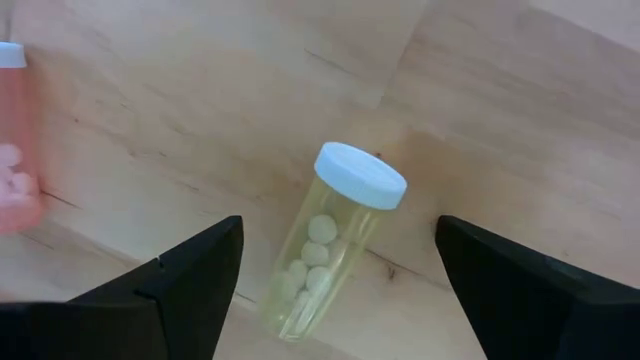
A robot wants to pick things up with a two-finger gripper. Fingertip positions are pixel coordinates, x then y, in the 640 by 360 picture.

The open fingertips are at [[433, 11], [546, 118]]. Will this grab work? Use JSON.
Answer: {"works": false, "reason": "misses"}

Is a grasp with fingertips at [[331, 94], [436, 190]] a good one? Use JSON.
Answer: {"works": false, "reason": "slips"}

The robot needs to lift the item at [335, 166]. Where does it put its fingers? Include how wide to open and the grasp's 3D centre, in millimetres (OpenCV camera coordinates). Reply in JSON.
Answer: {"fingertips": [[334, 214], [385, 125]], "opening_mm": 33, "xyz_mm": [13, -2, 102]}

